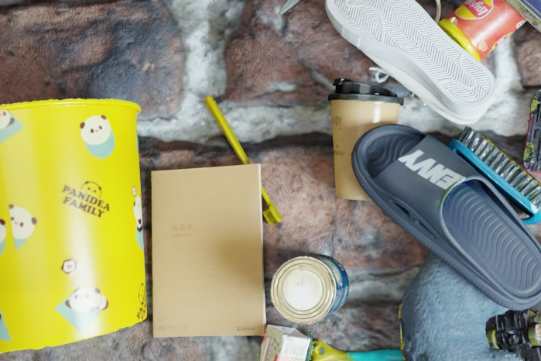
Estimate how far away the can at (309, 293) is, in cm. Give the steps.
Edges: (270, 289), (348, 289)
Physical size across the view ~ 9.1 cm
Apparent size = 348 - 270 = 78 px
Focal length ~ 710 px
Distance from the camera = focal length * physical size / apparent size = 710 * 9.1 / 78 = 82.8 cm
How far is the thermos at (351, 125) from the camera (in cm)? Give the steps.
Edges: (369, 83), (345, 199)
Physical size across the view ~ 14.4 cm
Apparent size = sqrt((369 - 345)**2 + (199 - 83)**2) = 118 px
Distance from the camera = focal length * physical size / apparent size = 710 * 14.4 / 118 = 86.6 cm
